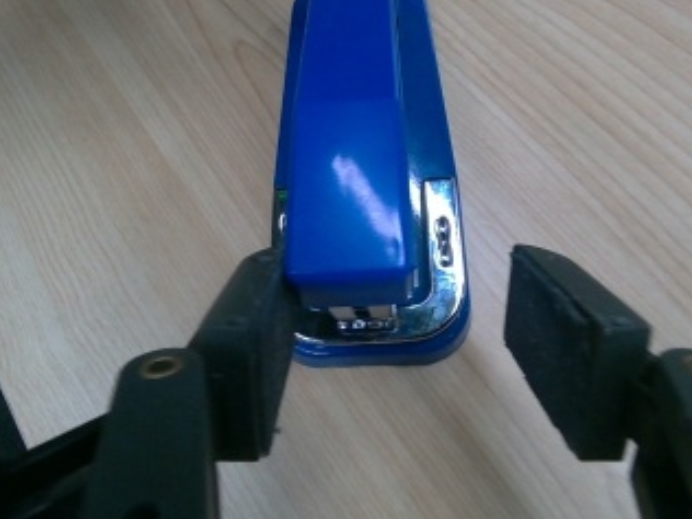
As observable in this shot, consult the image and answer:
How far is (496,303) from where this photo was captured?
0.453 feet

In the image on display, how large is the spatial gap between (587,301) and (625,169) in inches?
3.73

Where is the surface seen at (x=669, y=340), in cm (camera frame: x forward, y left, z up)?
(12.9, -9.1, -2.3)

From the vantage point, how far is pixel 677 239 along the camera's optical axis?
0.138 metres

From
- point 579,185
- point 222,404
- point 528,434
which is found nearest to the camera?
point 222,404

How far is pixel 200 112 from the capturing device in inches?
6.79

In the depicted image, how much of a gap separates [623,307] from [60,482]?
0.276 feet

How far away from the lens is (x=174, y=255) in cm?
15.6

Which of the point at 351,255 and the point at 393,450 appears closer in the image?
the point at 351,255

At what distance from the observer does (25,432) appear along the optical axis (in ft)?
0.472

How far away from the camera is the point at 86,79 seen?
0.184 meters

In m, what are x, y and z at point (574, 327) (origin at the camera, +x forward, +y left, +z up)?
(0.073, -0.036, -0.011)

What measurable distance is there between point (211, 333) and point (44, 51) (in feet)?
0.595

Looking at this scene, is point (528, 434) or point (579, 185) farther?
point (579, 185)

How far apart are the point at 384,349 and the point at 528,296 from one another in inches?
1.89

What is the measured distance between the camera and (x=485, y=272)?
142mm

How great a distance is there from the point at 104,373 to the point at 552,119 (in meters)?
0.164

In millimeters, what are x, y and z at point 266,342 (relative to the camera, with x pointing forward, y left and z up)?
(75, 12, -13)

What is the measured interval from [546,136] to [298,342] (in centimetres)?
10.4

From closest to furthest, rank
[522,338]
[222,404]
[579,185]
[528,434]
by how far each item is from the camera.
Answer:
[222,404], [522,338], [528,434], [579,185]

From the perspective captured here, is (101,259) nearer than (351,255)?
No

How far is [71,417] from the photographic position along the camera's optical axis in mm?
143

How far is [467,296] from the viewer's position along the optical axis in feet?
0.417
